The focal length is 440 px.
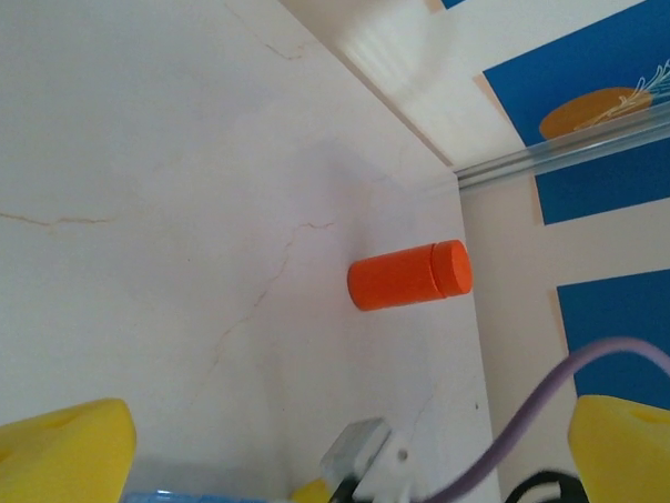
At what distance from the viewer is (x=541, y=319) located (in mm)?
729

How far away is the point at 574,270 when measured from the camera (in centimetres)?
71.9

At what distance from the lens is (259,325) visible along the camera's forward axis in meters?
0.320

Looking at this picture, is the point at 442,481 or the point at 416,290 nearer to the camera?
the point at 416,290

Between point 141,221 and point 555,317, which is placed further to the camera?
point 555,317

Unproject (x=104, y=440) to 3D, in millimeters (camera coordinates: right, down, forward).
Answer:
(-45, 37, 85)

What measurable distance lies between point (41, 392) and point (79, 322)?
0.036m

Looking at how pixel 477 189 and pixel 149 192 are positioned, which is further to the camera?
pixel 477 189

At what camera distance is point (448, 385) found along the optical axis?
58.1cm

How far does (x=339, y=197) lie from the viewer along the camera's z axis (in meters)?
0.454

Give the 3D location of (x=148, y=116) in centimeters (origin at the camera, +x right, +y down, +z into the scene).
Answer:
(-11.9, -8.6, 28.0)

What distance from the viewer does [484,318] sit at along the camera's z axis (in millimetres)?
780

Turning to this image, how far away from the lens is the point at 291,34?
0.441 m

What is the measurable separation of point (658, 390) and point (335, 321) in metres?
0.541

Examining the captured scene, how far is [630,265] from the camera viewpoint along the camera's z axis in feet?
2.217

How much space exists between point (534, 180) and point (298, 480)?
26.87 inches

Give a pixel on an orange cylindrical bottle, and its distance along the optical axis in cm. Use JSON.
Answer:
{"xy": [408, 277], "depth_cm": 39.3}

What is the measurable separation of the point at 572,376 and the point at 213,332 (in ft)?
2.060
